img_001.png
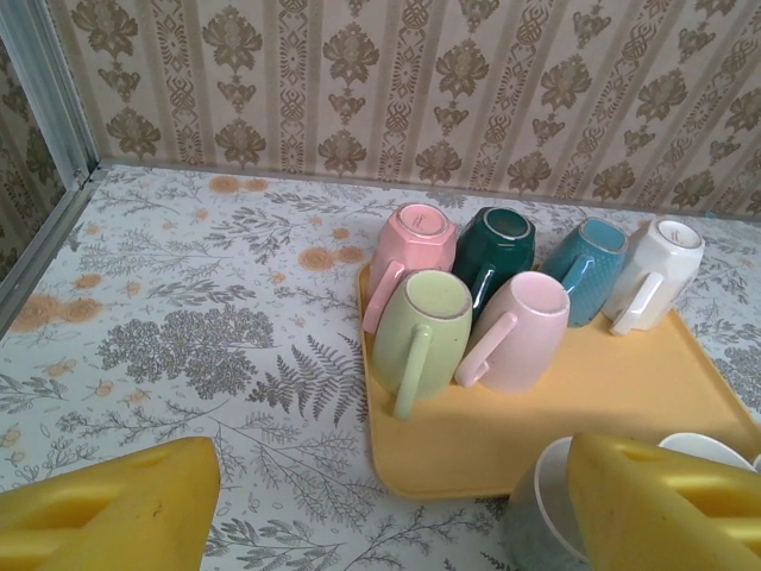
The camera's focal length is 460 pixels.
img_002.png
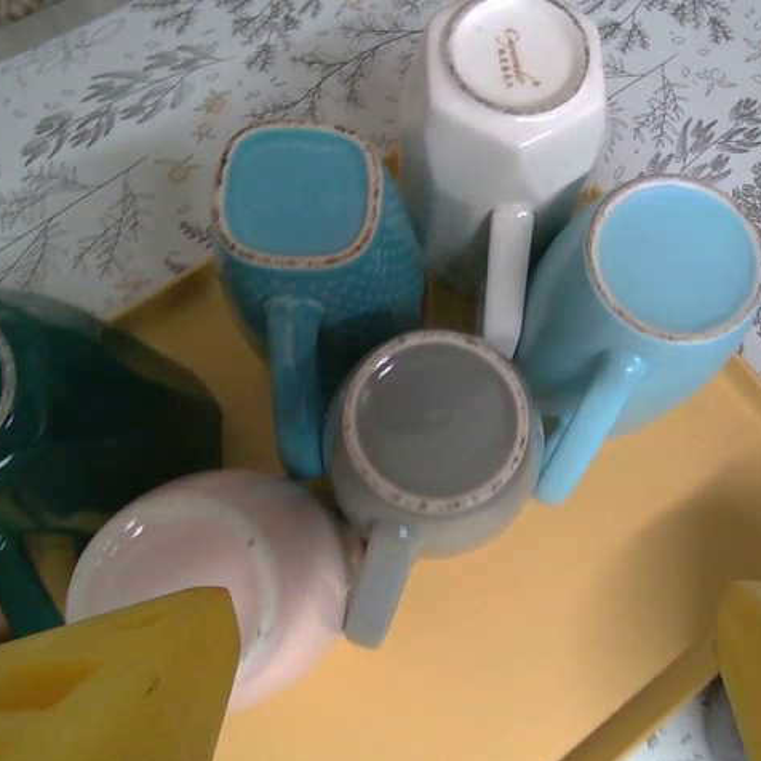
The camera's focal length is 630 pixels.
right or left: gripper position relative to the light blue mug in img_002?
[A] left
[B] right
[A]
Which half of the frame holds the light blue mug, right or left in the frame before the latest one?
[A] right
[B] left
[A]
